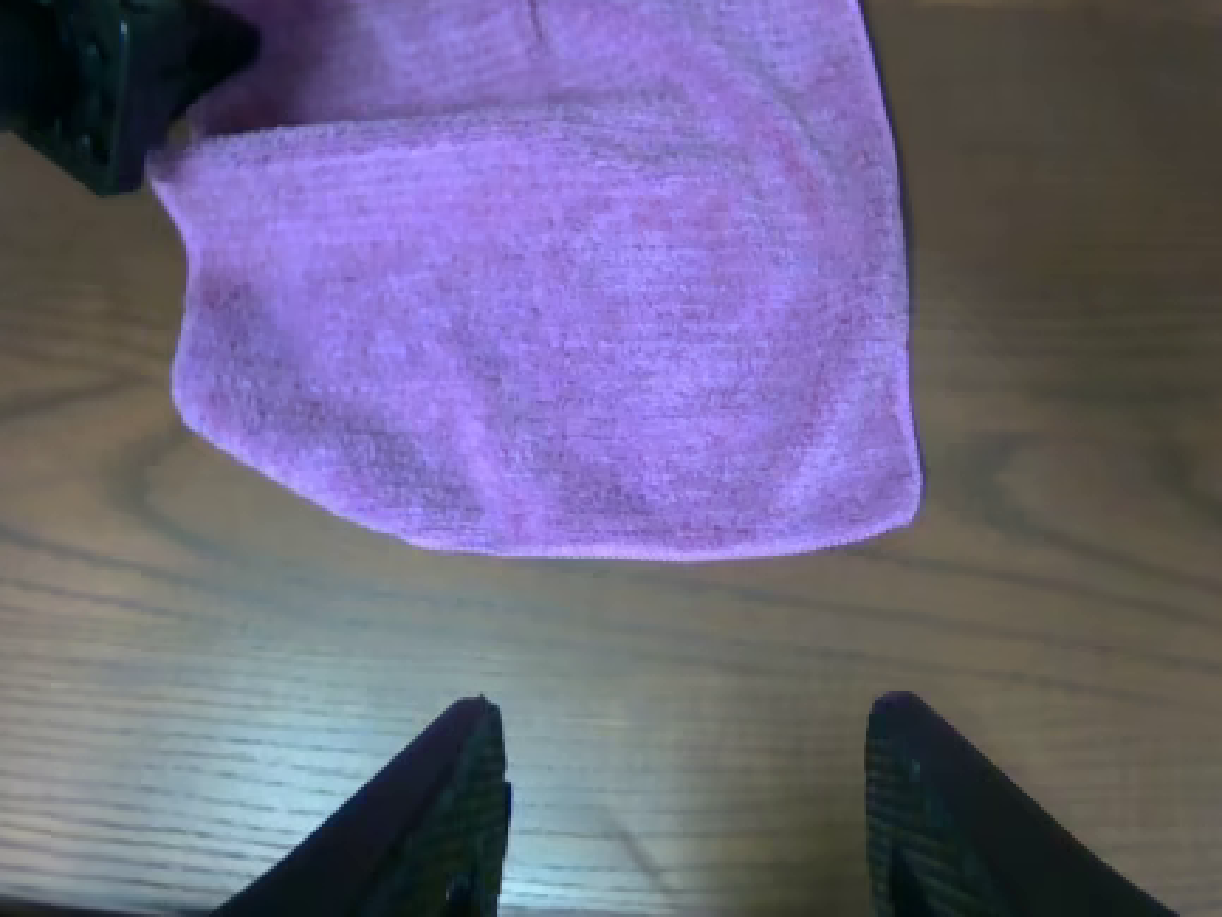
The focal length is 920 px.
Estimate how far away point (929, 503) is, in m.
0.35
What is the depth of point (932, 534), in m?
0.34
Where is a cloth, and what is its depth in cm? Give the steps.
Location: (529, 193)
Opposite edges: (184, 242), (901, 242)
Apparent span = 901 - 184 = 717 px
Real span ≈ 29.2 cm
Distance from the camera = focal length · real span / apparent span = 920 · 29.2 / 717 = 37.5 cm
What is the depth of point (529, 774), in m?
0.34
